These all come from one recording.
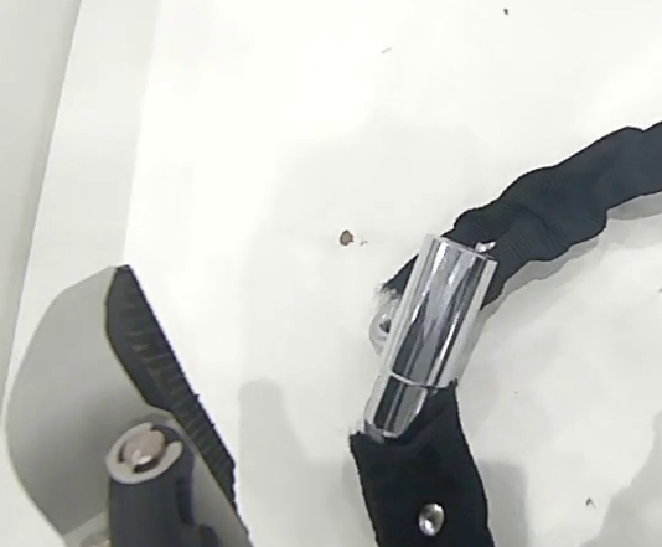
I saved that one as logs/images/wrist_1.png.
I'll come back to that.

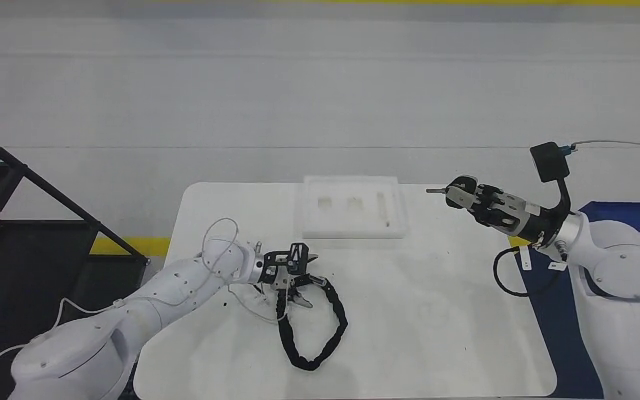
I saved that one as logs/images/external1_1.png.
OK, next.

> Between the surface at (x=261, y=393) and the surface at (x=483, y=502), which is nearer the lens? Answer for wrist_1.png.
the surface at (x=483, y=502)
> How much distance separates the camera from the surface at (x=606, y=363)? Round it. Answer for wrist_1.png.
roughly 0.15 metres
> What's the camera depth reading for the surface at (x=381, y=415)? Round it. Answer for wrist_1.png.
roughly 0.14 metres
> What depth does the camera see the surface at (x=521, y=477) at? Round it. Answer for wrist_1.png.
roughly 0.15 metres
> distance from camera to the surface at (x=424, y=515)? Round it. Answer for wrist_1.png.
roughly 0.14 metres
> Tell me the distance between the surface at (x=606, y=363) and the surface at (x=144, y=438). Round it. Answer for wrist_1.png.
roughly 0.12 metres
